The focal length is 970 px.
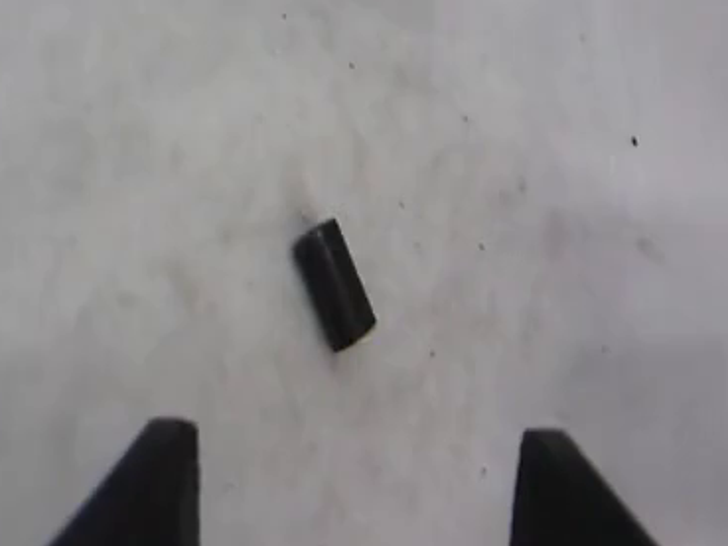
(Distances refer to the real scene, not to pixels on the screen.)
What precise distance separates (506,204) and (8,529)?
0.205m

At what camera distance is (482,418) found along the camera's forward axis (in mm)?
332

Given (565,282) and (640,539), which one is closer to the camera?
(640,539)

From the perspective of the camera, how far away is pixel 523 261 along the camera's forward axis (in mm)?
362

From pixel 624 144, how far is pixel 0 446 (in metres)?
0.277

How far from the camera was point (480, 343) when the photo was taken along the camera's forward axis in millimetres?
339

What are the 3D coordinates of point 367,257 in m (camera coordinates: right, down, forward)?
(0.001, -0.005, 0.316)

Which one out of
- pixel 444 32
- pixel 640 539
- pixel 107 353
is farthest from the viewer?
pixel 444 32

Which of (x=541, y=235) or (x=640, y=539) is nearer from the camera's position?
(x=640, y=539)

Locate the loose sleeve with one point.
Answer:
(334, 284)

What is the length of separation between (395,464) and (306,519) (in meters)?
0.036

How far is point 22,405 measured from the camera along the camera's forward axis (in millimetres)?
242

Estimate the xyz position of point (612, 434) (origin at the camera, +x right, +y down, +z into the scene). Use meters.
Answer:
(0.092, 0.059, 0.368)

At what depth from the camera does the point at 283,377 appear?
28.7 centimetres

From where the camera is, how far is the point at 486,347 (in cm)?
34.0

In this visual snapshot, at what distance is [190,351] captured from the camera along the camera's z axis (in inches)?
10.67

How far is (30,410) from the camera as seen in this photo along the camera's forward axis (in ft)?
0.798

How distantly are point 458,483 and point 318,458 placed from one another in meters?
0.055
